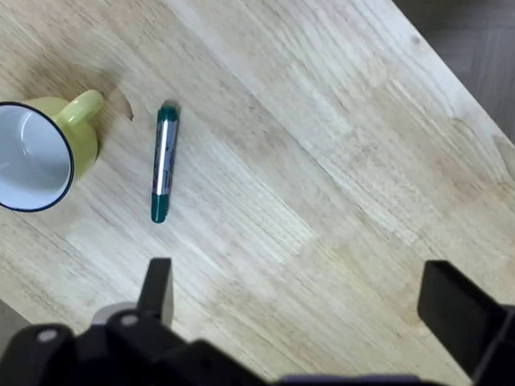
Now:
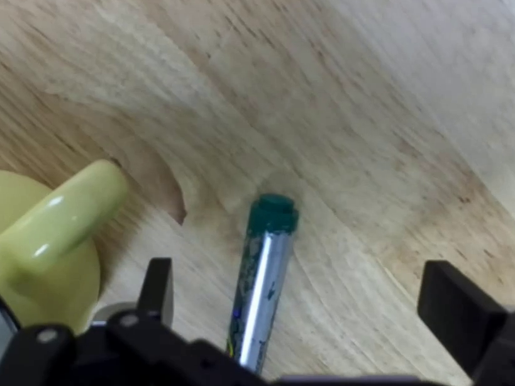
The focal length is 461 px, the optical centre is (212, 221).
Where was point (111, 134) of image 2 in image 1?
[100, 81]
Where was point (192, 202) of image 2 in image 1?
[135, 111]
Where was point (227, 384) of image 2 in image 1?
on the gripper
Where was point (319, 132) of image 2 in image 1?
[186, 78]
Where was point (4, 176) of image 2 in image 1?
[56, 99]
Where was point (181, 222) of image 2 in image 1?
[131, 120]
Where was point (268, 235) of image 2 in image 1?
[165, 122]
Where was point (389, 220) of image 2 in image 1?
[220, 117]
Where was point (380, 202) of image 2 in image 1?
[215, 109]
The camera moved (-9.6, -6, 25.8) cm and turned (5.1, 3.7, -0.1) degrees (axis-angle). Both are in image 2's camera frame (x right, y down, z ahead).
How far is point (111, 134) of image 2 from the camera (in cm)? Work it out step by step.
In image 1: (100, 81)
Lens distortion: small
Corrected for the turn = (100, 81) rotated by (-5.1, -3.7, 0.1) degrees = (71, 122)
Disparity in x = 71 - 111 = -40 px
Pixels from centre = 71 - 212 = -141 px
Depth = (focal length * move right - pixels from centre * move ahead) / disparity = (461 * (-9.6) - (-141) * 25.8) / (-40) = (-4425.6 - (-3637.8)) / (-40) = -787.8 / (-40) = 19.7 cm
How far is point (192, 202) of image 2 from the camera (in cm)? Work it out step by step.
In image 1: (135, 111)
Lens distortion: small
Corrected for the turn = (135, 111) rotated by (-5.1, -3.7, 0.1) degrees = (106, 152)
Disparity in x = 106 - 192 = -86 px
Pixels from centre = 106 - 212 = -106 px
Depth = (focal length * move right - pixels from centre * move ahead) / disparity = (461 * (-9.6) - (-106) * 25.8) / (-86) = (-4425.6 - (-2734.8)) / (-86) = -1690.8 / (-86) = 19.7 cm
